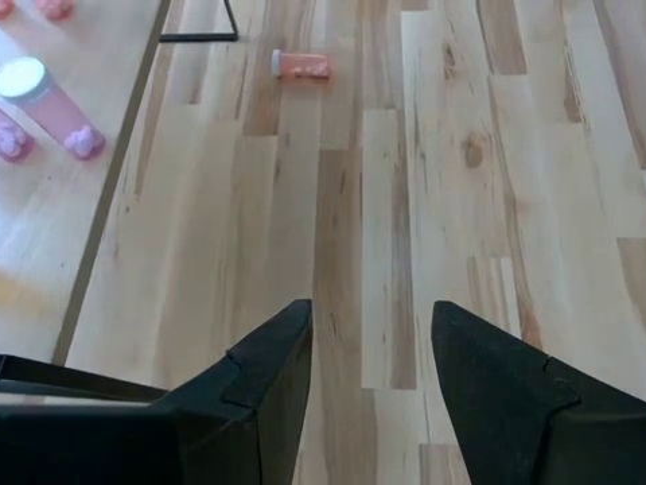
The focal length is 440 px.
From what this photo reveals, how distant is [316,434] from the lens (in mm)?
339

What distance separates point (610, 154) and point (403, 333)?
26.8 cm

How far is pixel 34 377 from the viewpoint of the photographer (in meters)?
0.219

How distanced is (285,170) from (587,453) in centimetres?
40.3

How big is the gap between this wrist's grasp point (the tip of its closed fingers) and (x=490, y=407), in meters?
0.039

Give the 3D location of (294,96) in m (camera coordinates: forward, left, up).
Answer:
(0.470, 0.031, 0.157)

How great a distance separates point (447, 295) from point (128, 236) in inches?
11.92

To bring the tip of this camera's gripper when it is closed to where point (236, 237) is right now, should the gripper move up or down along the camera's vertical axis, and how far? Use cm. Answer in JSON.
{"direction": "up", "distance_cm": 2.4}

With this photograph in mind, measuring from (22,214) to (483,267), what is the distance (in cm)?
37.5

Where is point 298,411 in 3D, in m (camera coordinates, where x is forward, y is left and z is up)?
(0.085, 0.005, -0.033)

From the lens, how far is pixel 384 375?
1.152 ft

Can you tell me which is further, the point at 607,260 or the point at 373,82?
the point at 373,82

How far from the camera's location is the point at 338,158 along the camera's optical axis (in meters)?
0.434

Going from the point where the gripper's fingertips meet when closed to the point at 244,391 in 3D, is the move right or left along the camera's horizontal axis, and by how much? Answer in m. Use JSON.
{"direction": "left", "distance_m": 0.026}

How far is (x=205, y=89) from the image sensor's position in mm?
486

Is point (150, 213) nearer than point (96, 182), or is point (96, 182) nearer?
point (96, 182)

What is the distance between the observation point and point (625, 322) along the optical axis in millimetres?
346

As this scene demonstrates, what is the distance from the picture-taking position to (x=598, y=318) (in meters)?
0.350

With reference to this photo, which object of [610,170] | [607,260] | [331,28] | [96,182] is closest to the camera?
[96,182]

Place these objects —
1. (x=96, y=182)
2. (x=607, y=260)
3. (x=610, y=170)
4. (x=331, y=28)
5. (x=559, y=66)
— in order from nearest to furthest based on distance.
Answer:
1. (x=96, y=182)
2. (x=607, y=260)
3. (x=610, y=170)
4. (x=559, y=66)
5. (x=331, y=28)

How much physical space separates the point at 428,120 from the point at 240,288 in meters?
0.251

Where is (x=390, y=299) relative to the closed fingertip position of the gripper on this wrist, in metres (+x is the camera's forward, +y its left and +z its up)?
(0.265, -0.044, -0.029)

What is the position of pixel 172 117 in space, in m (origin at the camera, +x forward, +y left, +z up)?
(0.475, 0.161, 0.134)

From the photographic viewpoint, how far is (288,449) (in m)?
0.077

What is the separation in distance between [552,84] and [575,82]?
2.4cm

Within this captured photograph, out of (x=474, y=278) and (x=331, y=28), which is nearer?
(x=474, y=278)

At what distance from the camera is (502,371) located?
0.070 meters
